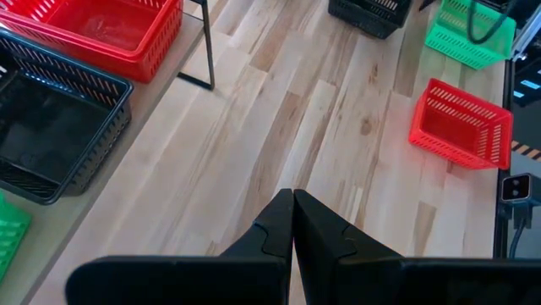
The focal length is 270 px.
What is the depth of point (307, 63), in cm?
51.9
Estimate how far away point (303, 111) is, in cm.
48.1
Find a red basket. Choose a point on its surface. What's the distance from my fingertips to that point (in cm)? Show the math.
Where the fingertips would meet: pixel (297, 202), depth ≈ 11.0 cm
Red basket: pixel (461, 126), depth ≈ 51.4 cm
Forward = object depth − fingertip depth = 51.4 − 11.0 = 40.4 cm
Right of the fingertips ≈ 34.7 cm
Down from the fingertips ≈ -7.3 cm
Distance = √(forward² + right² + down²) = √(40.4² + 34.7² + (-7.3)²) = 53.8 cm
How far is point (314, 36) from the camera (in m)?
0.546
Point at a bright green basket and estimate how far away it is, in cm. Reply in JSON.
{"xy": [448, 41], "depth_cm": 55.1}
